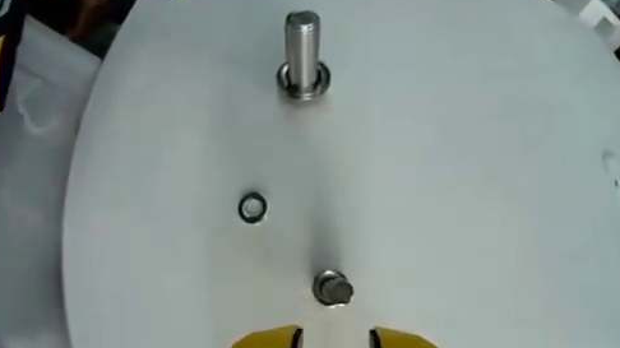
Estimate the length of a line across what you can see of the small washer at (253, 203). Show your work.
Real size ≈ 1.9 cm
Endpoints: (253, 191), (253, 223)
Size in pixels = 223 − 191 = 32 px
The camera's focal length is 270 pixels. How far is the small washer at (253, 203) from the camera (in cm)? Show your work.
Distance = focal length × real size / size in pixels = 270 × 1.9 / 32 = 16.0 cm
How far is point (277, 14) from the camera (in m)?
0.203
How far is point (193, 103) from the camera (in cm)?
17.3
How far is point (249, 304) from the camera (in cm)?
14.2
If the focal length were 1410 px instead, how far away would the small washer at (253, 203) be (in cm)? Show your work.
Distance = focal length × real size / size in pixels = 1410 × 1.9 / 32 = 83.7 cm
